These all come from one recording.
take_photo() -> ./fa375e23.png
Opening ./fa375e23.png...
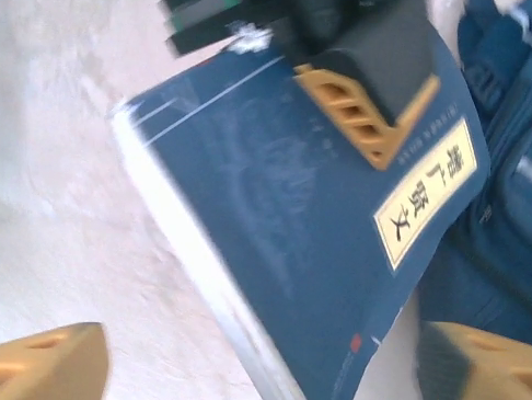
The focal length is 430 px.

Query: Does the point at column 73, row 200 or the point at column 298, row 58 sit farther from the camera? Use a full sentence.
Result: In terms of distance to the camera, between the point at column 73, row 200 and the point at column 298, row 58 the larger belongs to the point at column 73, row 200.
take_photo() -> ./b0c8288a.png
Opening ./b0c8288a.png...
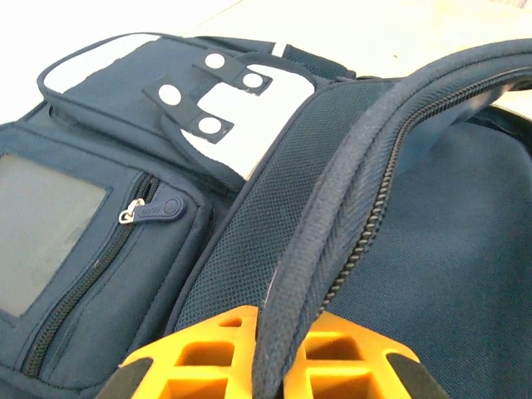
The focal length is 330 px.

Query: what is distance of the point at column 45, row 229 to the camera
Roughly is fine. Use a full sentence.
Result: From the lens, the point at column 45, row 229 is about 180 millimetres away.
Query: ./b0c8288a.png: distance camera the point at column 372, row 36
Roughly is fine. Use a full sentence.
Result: Relative to the camera, the point at column 372, row 36 sits at a depth of 441 millimetres.
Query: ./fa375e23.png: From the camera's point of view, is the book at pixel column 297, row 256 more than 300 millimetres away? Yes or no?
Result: No
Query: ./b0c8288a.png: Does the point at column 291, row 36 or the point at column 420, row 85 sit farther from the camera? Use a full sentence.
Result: Of the point at column 291, row 36 and the point at column 420, row 85, the more remote from the camera is the point at column 291, row 36.
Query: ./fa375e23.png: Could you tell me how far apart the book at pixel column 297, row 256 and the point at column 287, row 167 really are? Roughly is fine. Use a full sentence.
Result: A straight line from the book at pixel column 297, row 256 to the point at column 287, row 167 would be 30 millimetres long.
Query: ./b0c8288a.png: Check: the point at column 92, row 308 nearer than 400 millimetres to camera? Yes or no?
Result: Yes
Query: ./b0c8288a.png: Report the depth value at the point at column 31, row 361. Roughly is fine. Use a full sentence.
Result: The distance between the camera and the point at column 31, row 361 comes out to 141 millimetres.
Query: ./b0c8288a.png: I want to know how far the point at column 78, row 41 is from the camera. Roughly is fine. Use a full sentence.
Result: From the lens, the point at column 78, row 41 is about 411 millimetres away.
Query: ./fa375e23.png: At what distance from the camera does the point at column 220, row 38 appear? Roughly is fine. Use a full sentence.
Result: Relative to the camera, the point at column 220, row 38 sits at a depth of 148 millimetres.
